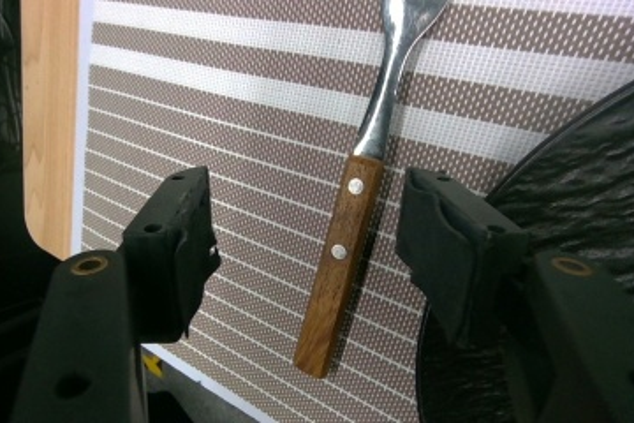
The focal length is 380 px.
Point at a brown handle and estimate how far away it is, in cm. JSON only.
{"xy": [363, 170], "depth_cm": 14.0}
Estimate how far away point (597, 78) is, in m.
0.111
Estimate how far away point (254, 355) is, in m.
0.196
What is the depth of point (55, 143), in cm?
28.6
